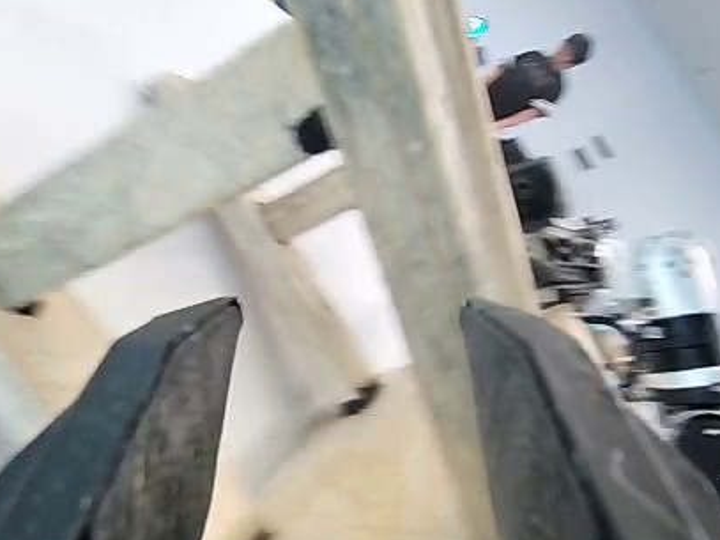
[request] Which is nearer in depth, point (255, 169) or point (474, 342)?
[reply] point (474, 342)
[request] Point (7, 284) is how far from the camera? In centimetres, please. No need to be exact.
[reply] about 15 centimeters
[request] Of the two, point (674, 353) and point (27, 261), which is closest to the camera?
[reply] point (27, 261)
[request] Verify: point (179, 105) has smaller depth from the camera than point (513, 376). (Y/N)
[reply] N
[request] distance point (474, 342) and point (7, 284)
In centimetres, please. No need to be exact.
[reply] about 14 centimeters
